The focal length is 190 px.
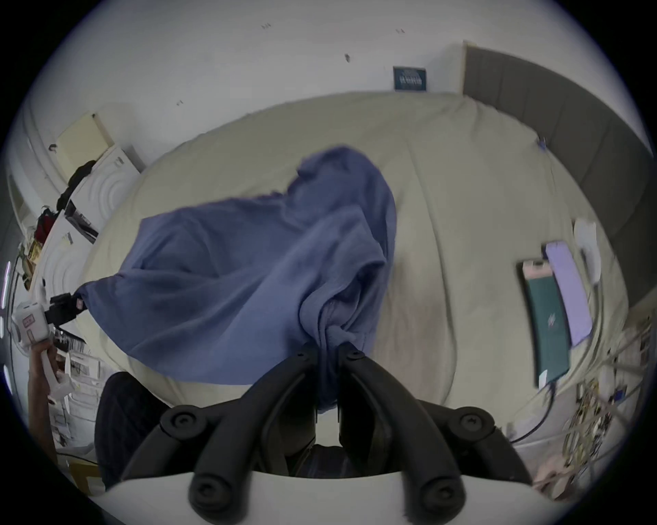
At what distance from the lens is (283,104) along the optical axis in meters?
0.735

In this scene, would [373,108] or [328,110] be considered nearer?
[373,108]

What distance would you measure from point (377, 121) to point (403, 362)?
0.518 metres

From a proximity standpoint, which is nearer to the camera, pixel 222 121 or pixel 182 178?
pixel 182 178

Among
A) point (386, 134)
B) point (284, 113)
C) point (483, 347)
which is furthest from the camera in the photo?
point (284, 113)

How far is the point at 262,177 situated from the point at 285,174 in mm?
49

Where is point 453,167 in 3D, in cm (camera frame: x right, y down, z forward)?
(22.3, -17.0, 27.2)

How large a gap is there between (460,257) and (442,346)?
10.6 centimetres

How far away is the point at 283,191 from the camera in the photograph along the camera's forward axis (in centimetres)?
30.0

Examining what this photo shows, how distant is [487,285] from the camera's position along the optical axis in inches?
6.80

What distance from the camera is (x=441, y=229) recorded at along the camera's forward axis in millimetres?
219

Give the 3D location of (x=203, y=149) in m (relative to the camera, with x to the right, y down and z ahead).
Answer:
(-0.498, -0.449, 0.580)

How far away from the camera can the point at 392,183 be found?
27.3cm

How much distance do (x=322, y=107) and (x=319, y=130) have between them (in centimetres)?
27.8

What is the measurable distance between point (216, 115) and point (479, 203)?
1307 millimetres

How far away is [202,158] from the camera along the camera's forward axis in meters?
0.514

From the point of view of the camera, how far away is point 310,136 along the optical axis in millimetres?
405

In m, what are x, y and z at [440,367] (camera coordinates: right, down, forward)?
(0.106, 0.099, 0.147)

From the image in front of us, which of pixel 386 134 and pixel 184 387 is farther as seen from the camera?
pixel 386 134

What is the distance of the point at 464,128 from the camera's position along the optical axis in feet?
1.104

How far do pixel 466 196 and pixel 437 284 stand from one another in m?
0.164

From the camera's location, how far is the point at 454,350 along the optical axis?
0.151 metres

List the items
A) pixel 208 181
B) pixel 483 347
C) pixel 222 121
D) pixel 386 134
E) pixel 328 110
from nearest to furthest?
1. pixel 483 347
2. pixel 386 134
3. pixel 208 181
4. pixel 328 110
5. pixel 222 121
